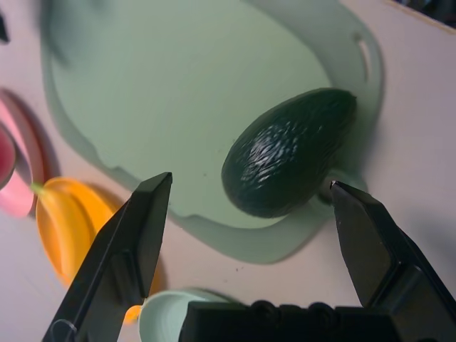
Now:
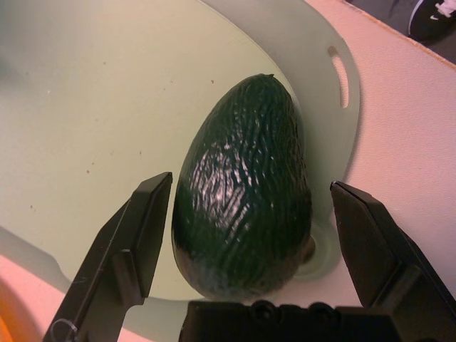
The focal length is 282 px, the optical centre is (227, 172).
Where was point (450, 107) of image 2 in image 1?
out of view
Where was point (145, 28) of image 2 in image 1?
[216, 31]
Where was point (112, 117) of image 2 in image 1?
[197, 98]
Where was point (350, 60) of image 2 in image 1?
[372, 42]
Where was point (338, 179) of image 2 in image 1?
[364, 138]
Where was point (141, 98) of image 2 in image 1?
[215, 83]
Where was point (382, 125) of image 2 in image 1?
[400, 93]
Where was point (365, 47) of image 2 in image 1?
[386, 30]
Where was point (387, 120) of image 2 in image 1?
[404, 88]
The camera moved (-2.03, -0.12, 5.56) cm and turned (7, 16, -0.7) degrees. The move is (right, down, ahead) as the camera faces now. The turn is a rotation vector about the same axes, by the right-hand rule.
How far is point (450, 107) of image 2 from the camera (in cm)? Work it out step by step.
Same point in image 1: out of view, so can't triangulate
Estimated depth ≈ 12.1 cm
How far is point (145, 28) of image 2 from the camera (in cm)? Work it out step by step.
Same point in image 1: (216, 31)
Lens distortion: small
Without the rotation = (216, 31) rotated by (-7, -16, 0.7) degrees = (138, 66)
Parallax in y = 66 - 28 = 38 px
Pixels from centre = 66 - 172 = -106 px
Depth = (focal length · move down - pixels from centre · move ahead) / parallax = (282 · (-0.12) - (-106) · 5.56) / 38 = (-33.84 - (-589.36)) / 38 = 555.52 / 38 = 14.6 cm
